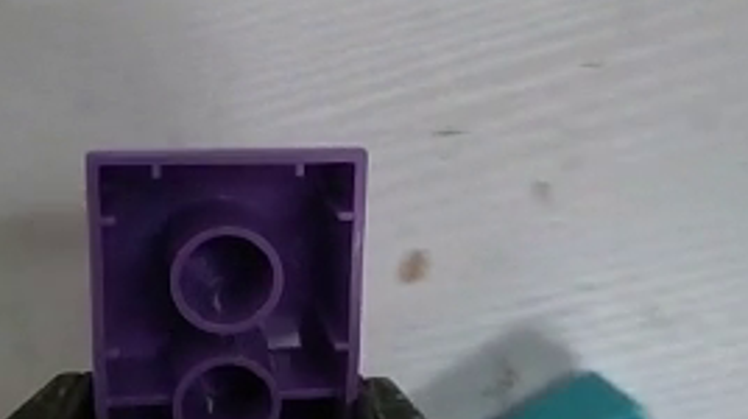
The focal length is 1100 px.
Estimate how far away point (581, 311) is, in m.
0.184
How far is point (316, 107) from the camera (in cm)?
17.2
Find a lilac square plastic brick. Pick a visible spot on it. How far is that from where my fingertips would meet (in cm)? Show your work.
Where the fingertips would meet: at (221, 400), depth ≈ 14.9 cm
Lilac square plastic brick: at (221, 250), depth ≈ 13.2 cm
Forward = object depth - fingertip depth = 13.2 - 14.9 = -1.7 cm
Right of the fingertips ≈ 0.1 cm
Down from the fingertips ≈ -2.0 cm
Total distance = √(forward² + right² + down²) = √((-1.7)² + 0.1² + (-2.0)²) = 2.6 cm
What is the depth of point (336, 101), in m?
0.172
